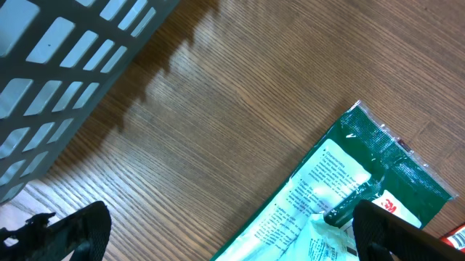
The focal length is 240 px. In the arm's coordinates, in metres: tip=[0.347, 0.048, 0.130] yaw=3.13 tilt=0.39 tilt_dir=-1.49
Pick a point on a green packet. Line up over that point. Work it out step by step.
Green packet: at (360, 165)
Going straight down, the gripper lands at: (238, 155)
Offset right in the picture: about 0.116 m
Offset up in the picture: about -0.007 m
Picture right, in the arm's axes = (cos(yaw), sin(yaw)) = (cos(3.13), sin(3.13)) = (-1.000, 0.012)
Picture up, in the arm's axes = (-sin(yaw), cos(yaw)) = (-0.012, -1.000)
Move = offset right * picture right + offset up * picture up = 0.116 * (-1.000, 0.012) + (-0.007) * (-0.012, -1.000) = (-0.116, 0.008) m
Target = tip + move = (0.347, 0.048) + (-0.116, 0.008) = (0.231, 0.056) m
Distance to move = sqrt((-0.116)^2 + 0.008^2) = 0.116 m
Lined up already (within 0.02 m)? 0.116 >= 0.02, so no
